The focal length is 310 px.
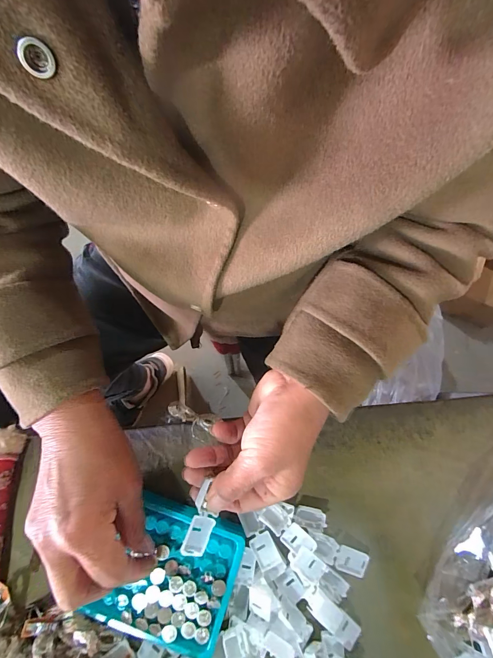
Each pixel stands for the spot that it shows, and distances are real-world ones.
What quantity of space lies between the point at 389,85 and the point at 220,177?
9.7cm

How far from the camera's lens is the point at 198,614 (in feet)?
0.803

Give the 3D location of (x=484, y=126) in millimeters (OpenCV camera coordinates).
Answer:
(98, -83, 126)

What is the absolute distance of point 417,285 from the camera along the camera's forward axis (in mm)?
229

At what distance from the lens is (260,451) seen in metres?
0.207

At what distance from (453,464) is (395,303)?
0.581 ft

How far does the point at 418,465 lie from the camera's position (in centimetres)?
28.5

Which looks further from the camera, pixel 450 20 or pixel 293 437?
pixel 293 437

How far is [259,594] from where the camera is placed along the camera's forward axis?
0.250 metres

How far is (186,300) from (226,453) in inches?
5.21

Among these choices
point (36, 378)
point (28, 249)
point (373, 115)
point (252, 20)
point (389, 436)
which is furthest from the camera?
point (389, 436)

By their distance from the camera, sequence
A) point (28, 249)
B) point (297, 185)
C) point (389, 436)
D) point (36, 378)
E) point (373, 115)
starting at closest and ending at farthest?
1. point (373, 115)
2. point (297, 185)
3. point (36, 378)
4. point (28, 249)
5. point (389, 436)

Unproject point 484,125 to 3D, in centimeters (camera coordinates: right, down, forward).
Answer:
(9.8, -8.4, 12.6)

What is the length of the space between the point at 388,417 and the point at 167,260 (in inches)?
9.87

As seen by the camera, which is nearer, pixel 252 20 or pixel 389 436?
pixel 252 20

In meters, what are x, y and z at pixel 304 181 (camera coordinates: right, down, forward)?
(0.036, -0.091, 0.188)

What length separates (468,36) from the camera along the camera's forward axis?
0.388 feet

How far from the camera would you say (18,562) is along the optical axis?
0.277 m

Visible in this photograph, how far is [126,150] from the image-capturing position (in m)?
0.131

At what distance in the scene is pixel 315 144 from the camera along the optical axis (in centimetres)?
17.1

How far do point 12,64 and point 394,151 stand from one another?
159mm

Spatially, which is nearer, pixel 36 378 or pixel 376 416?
pixel 36 378

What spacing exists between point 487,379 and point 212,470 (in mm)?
1083
